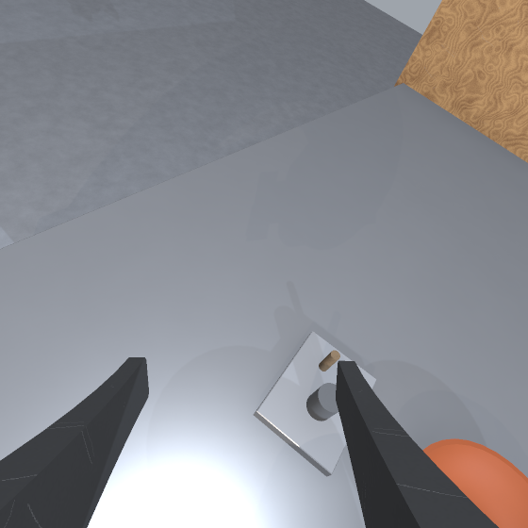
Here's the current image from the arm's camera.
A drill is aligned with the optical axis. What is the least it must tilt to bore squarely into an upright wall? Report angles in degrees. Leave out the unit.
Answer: 50
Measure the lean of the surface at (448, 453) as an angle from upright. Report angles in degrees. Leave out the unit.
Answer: 35
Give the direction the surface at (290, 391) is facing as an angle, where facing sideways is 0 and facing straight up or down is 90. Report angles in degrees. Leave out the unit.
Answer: 90
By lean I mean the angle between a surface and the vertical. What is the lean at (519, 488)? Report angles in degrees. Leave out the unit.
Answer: 32
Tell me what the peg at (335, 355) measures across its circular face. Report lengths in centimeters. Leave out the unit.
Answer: 0.6
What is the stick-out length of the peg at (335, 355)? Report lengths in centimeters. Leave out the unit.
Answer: 2.0
